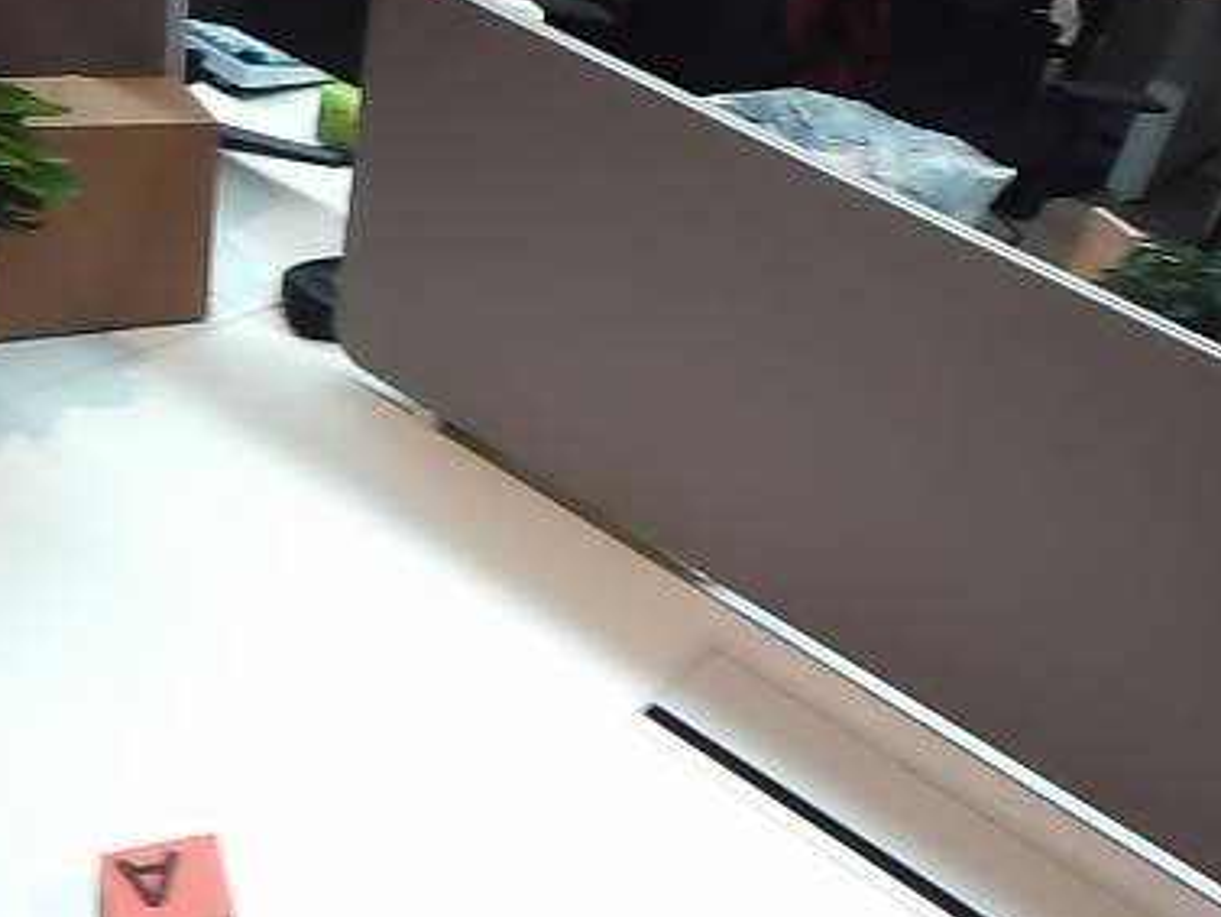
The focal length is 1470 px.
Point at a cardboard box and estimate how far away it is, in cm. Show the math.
Location: (105, 208)
Edge pixels: (94, 328), (109, 79)
Span in pixels = √((109 - 94)² + (328 - 79)²) = 249 px
Physical span ≈ 18.9 cm
Distance from the camera = focal length × physical span / span in pixels = 1470 × 18.9 / 249 = 111.6 cm
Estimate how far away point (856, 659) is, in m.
1.02
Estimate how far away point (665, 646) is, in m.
1.02
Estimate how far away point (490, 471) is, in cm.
113.9
